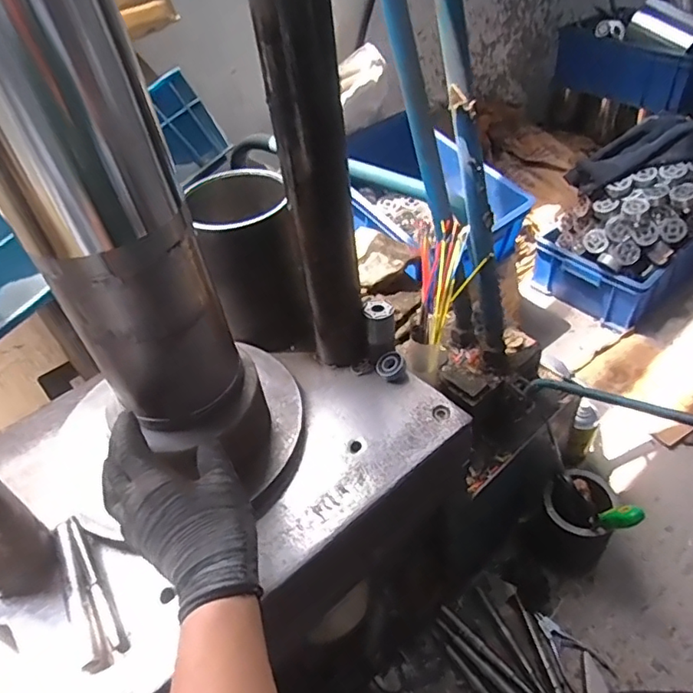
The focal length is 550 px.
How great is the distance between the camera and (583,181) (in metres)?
1.21

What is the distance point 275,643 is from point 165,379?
0.50 metres

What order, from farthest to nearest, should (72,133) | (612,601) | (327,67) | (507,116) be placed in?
(507,116) > (612,601) > (327,67) > (72,133)

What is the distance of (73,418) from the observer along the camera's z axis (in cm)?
64.1

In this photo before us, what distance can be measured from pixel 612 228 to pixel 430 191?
27.91 inches

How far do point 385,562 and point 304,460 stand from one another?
0.30 meters

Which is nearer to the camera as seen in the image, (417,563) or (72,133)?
(72,133)

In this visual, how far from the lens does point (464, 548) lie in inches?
32.03

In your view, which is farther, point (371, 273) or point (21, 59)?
point (371, 273)

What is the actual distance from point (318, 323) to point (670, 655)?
71.8cm

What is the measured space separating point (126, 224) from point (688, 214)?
135.0 centimetres

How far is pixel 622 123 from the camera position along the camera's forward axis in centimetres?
150.2

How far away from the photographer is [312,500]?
543 millimetres

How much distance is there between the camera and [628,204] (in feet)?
3.79

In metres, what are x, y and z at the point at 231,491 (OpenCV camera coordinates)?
(-0.089, 0.113, 0.427)

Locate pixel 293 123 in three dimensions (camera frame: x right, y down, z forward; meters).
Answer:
(-0.045, -0.191, 0.474)

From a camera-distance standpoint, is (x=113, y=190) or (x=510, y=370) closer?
(x=113, y=190)

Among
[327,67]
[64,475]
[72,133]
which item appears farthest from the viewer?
[64,475]

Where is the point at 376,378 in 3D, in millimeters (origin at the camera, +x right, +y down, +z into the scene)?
(36, 38, 649)

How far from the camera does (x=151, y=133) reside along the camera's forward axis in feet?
1.26

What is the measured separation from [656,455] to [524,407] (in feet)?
1.48

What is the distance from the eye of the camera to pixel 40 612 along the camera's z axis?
48.6 centimetres

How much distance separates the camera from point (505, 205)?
1124mm
